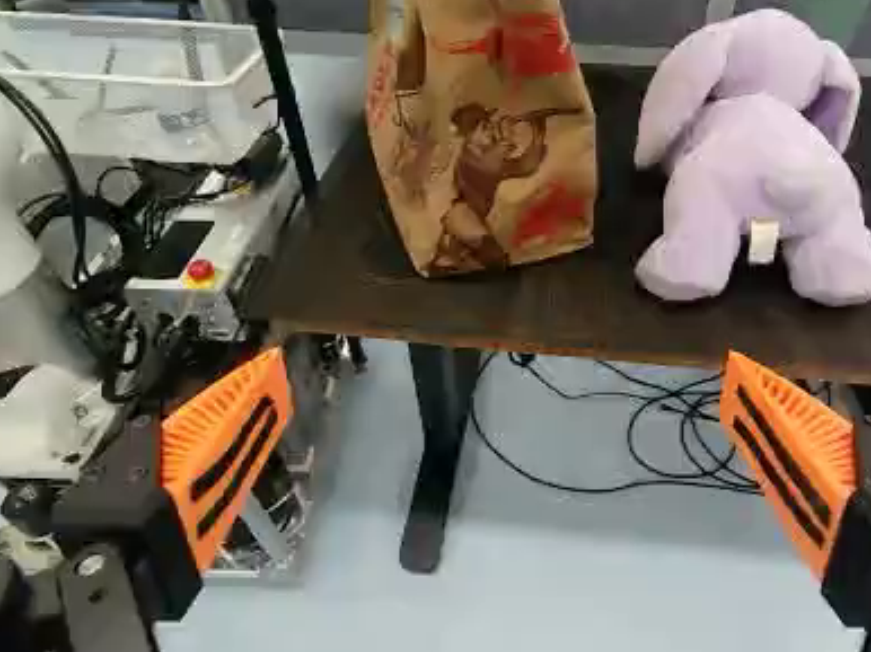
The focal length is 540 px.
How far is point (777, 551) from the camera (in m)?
0.96
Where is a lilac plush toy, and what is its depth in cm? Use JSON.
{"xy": [763, 161], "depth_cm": 45.4}
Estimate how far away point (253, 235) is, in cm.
78.8
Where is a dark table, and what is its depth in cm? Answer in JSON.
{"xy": [669, 330], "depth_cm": 49.4}
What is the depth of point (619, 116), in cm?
78.3
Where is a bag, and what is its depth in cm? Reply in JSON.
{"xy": [479, 109], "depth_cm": 41.7}
